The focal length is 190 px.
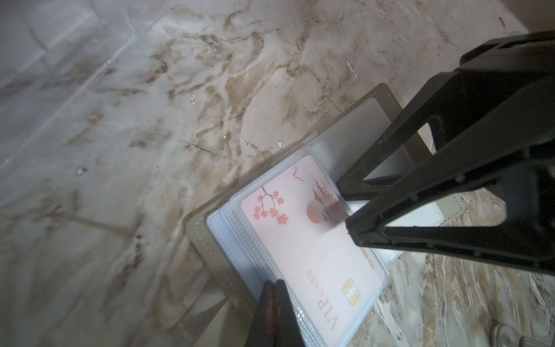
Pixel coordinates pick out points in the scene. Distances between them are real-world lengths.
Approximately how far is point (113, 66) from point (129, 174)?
57 mm

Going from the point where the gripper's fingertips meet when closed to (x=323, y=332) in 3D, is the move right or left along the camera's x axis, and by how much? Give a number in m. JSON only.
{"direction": "right", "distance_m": 0.026}

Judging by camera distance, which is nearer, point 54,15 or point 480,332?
point 54,15

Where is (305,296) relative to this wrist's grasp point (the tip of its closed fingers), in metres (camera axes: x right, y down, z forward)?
(0.017, 0.007, 0.008)

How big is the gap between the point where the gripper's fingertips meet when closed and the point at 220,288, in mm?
27

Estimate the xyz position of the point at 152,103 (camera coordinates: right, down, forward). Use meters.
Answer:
(-0.067, -0.040, 0.107)

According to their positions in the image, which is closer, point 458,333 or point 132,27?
point 132,27

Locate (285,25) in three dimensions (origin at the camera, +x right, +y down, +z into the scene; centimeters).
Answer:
(0.9, -12.0, 16.2)

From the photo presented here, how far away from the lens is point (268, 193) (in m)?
0.109

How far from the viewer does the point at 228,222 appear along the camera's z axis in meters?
0.100

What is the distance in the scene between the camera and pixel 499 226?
3.28 inches

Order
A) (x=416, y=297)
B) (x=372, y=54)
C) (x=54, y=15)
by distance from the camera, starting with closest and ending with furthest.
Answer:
(x=54, y=15), (x=416, y=297), (x=372, y=54)

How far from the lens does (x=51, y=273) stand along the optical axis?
0.077 metres

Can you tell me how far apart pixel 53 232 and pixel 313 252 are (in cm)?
11.8

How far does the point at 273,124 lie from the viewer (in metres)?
0.133

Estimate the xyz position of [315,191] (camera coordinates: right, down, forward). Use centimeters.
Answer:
(2.5, 0.7, 11.9)

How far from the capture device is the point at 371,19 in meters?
0.215

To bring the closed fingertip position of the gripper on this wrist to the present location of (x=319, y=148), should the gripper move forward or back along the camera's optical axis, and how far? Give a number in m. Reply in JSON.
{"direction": "forward", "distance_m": 0.039}

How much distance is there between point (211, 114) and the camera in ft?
0.389

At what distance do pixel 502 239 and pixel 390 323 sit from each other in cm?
8.6

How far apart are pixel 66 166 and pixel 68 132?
1.6 cm

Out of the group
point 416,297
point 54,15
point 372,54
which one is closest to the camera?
point 54,15

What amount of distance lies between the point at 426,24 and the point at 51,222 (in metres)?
0.408

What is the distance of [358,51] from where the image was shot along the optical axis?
0.191m

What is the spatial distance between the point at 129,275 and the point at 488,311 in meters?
0.274

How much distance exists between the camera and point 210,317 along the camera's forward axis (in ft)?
0.305

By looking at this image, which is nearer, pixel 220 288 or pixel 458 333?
pixel 220 288
